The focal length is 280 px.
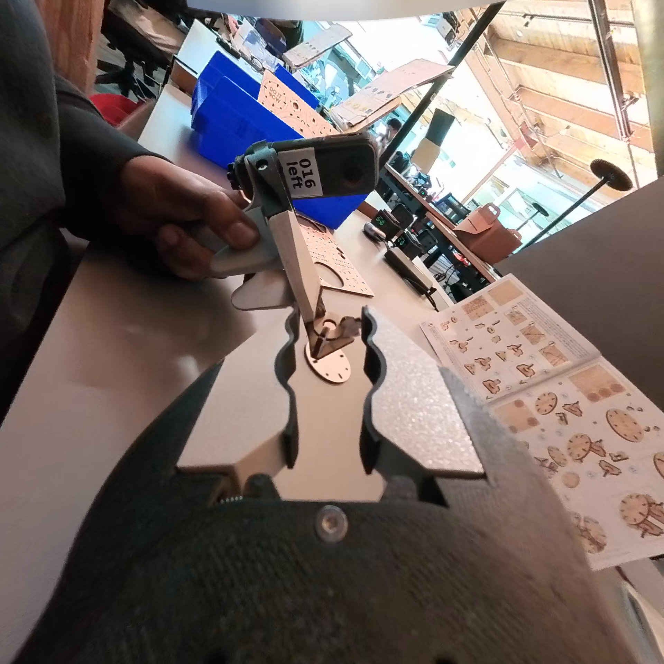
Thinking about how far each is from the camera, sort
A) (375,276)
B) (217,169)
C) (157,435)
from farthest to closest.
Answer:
(375,276)
(217,169)
(157,435)

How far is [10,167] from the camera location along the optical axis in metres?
0.12

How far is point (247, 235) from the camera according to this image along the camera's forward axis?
0.17 meters

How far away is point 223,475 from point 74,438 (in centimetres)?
11.3

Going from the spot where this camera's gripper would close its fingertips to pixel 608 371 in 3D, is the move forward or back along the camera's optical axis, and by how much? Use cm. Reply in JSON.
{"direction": "forward", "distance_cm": 18.4}

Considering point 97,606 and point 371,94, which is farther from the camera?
point 371,94

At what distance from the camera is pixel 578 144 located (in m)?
4.90

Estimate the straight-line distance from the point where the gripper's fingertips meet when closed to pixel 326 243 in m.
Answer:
0.35

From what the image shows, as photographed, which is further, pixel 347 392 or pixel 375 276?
pixel 375 276

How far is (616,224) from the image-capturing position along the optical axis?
1.422 feet

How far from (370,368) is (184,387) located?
12.4cm

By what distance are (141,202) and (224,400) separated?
0.18m

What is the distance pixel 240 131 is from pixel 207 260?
30.3cm

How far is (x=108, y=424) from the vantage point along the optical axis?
0.14 metres

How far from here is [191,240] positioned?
19.3 cm

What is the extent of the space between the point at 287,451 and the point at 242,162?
250 mm

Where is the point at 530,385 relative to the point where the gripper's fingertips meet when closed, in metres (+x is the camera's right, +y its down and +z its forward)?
(0.265, 0.086, 0.218)

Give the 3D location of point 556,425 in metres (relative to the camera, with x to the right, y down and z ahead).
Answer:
(0.274, 0.114, 0.339)

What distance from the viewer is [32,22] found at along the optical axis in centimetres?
13.2

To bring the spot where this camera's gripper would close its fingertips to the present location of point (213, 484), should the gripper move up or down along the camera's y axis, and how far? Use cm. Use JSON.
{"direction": "down", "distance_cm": 4.7}

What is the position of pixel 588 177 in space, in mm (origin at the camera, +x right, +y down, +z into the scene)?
(4572, -2757, 4973)

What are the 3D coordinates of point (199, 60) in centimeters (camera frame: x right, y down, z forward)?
(-33.6, -68.9, 70.7)

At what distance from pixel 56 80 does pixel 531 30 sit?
6.92 meters

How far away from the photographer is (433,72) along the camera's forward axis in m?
1.07

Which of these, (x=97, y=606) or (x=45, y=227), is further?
(x=45, y=227)

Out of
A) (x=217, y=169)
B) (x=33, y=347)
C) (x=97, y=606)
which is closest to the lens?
(x=97, y=606)

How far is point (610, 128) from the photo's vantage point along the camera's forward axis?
4.12 meters
